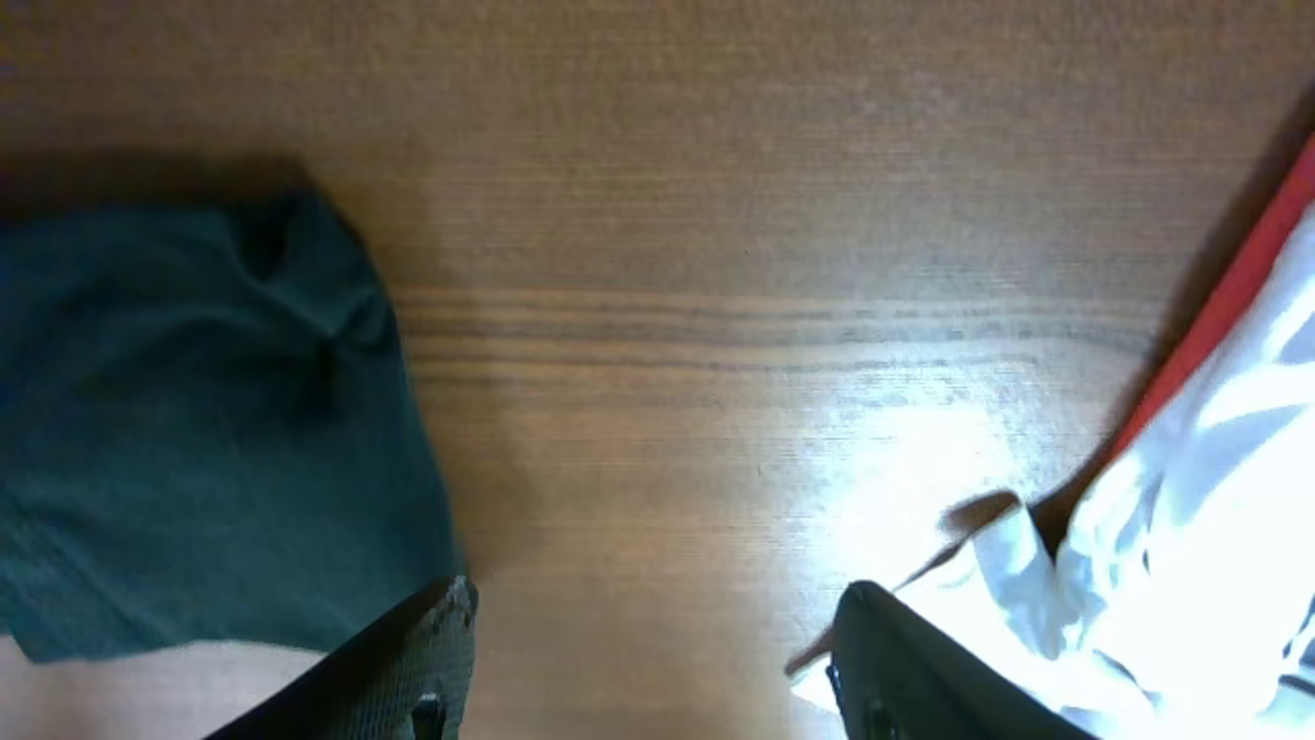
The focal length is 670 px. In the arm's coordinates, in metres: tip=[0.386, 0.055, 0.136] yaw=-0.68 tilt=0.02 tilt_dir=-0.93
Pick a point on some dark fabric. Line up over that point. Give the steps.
Dark fabric: pixel (227, 500)
Spot straight below the gripper: (647, 291)
Offset right in the picture: about -0.156 m
Offset up in the picture: about -0.075 m
Picture right, in the arm's axes = (cos(yaw), sin(yaw)) = (cos(-0.68), sin(-0.68)) = (0.778, -0.629)
Picture up, in the arm's axes = (-sin(yaw), cos(yaw)) = (0.629, 0.778)
Move = offset right * picture right + offset up * picture up = -0.156 * (0.778, -0.629) + (-0.075) * (0.629, 0.778) = (-0.169, 0.040) m
New position = tip + move = (0.386, 0.055) + (-0.169, 0.040) = (0.217, 0.095) m
Length of the move = sqrt((-0.169)^2 + 0.040^2) = 0.174 m
Lined up before moving (within 0.02 m)? 0.174 >= 0.02, so no
